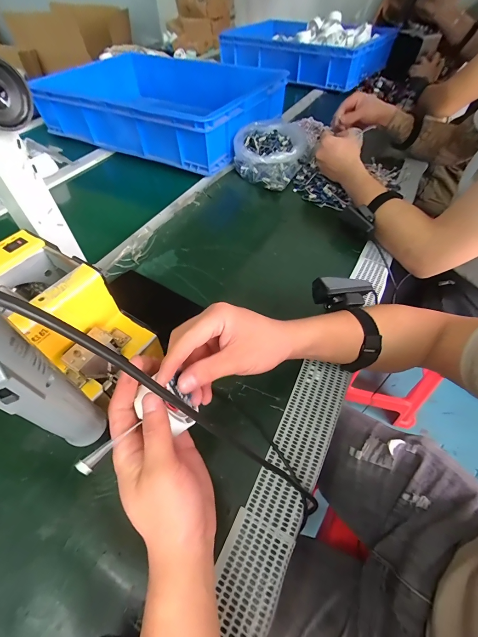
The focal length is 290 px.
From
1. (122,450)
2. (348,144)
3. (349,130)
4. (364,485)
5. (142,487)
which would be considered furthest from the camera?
(349,130)

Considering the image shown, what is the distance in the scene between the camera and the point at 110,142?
752 mm

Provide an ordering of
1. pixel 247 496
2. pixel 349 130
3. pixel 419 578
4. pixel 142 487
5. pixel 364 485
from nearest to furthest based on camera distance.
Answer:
pixel 142 487
pixel 247 496
pixel 419 578
pixel 364 485
pixel 349 130

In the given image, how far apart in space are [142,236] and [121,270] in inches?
2.83

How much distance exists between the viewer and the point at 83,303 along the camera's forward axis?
0.276m

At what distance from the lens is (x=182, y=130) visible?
1.994 ft

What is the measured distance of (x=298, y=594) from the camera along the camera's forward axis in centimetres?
38.7

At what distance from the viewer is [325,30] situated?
106.2cm

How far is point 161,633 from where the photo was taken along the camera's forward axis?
0.572 feet

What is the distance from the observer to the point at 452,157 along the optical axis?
744mm

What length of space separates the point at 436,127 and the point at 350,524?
0.878 metres

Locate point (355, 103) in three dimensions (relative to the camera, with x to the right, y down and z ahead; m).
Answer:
(0.263, -0.483, 0.641)

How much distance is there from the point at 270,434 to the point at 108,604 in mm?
199

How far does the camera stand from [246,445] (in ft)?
1.021

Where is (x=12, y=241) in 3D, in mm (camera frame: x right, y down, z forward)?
(-237, -80, 298)

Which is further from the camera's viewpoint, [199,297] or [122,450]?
[199,297]

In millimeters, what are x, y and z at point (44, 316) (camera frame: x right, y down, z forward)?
(-79, -1, 115)

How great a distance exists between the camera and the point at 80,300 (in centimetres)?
27.2

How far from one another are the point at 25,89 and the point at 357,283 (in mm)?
397

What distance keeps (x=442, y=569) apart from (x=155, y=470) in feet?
1.300

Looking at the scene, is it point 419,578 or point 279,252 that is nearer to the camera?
point 419,578

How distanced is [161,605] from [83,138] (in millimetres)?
983

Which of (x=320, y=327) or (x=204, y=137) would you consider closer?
(x=320, y=327)
